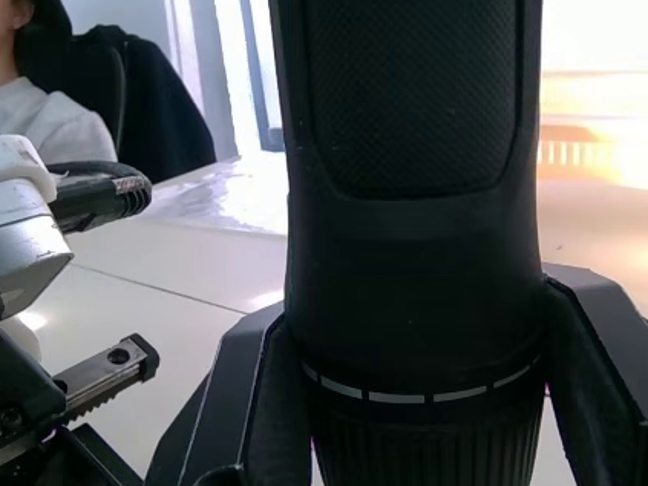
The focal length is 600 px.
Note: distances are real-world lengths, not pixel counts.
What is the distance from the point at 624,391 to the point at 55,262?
8.8cm

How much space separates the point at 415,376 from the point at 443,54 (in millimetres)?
39

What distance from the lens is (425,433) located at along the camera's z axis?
0.079 meters

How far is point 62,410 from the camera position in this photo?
0.436ft

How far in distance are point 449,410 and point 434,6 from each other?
49 mm

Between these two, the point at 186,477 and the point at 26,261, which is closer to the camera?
the point at 186,477

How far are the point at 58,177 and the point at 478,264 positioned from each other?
0.296 ft

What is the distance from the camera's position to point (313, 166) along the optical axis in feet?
0.238

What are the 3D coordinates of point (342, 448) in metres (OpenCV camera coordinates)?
(0.003, 0.030, 0.087)

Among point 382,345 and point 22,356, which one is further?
point 22,356

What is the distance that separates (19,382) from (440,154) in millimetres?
104

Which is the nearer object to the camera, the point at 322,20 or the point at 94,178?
the point at 322,20

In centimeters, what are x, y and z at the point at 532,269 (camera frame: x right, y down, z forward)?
(2.8, 0.4, 7.8)

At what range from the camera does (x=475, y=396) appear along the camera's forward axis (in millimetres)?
77

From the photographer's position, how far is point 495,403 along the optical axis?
0.079 meters

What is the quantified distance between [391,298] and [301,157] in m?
0.020

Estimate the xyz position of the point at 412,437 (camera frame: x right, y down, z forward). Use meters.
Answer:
(0.012, 0.026, 0.079)

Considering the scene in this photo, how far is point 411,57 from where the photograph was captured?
6.5 cm

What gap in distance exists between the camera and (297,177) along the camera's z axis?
0.247ft

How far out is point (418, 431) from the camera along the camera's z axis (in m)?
0.079

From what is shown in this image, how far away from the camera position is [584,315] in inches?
2.81
